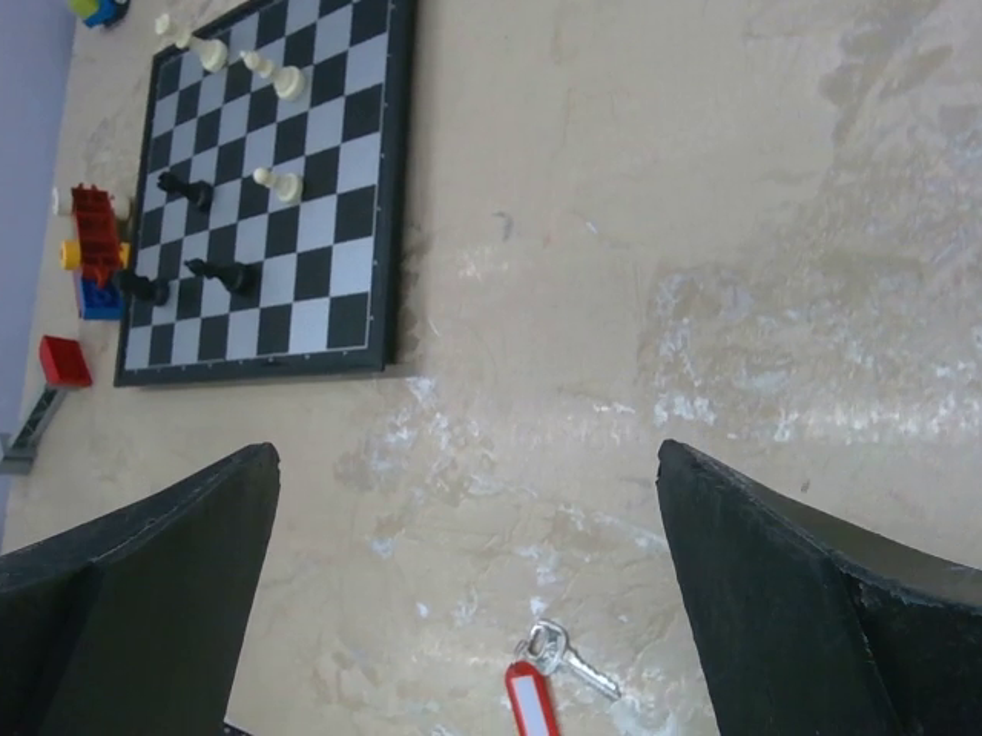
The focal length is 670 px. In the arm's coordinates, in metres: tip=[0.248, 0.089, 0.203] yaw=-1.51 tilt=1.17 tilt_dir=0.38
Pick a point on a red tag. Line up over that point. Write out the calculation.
Red tag: at (530, 699)
Spot straight below the gripper: (720, 520)
Gap right in the image ≈ -0.103 m
Gap up in the image ≈ -0.088 m
Image right, in the arm's axes = (cos(yaw), sin(yaw)) = (cos(-1.51), sin(-1.51)) = (0.061, -0.998)
Image up, in the arm's axes = (-sin(yaw), cos(yaw)) = (0.998, 0.061)
Move = gap right × image right + gap up × image up = -0.103 × (0.061, -0.998) + (-0.088) × (0.998, 0.061) = (-0.094, 0.097) m
New position = tip + move = (0.248, 0.089) + (-0.094, 0.097) = (0.154, 0.186) m
Length of the move = √((-0.094)² + 0.097²) = 0.135 m
Lined up before the move (within 0.02 m)? 0.135 ≥ 0.02, so no
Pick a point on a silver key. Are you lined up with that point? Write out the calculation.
Silver key: at (579, 666)
Spot straight below the gripper: (720, 520)
Gap right in the image ≈ -0.076 m
Gap up in the image ≈ -0.069 m
Image right, in the arm's axes = (cos(yaw), sin(yaw)) = (cos(-1.51), sin(-1.51)) = (0.061, -0.998)
Image up, in the arm's axes = (-sin(yaw), cos(yaw)) = (0.998, 0.061)
Move = gap right × image right + gap up × image up = -0.076 × (0.061, -0.998) + (-0.069) × (0.998, 0.061) = (-0.073, 0.072) m
New position = tip + move = (0.248, 0.089) + (-0.073, 0.072) = (0.175, 0.161) m
Length of the move = √((-0.073)² + 0.072²) = 0.103 m
Lined up (within 0.02 m)? 0.103 ≥ 0.02, so no
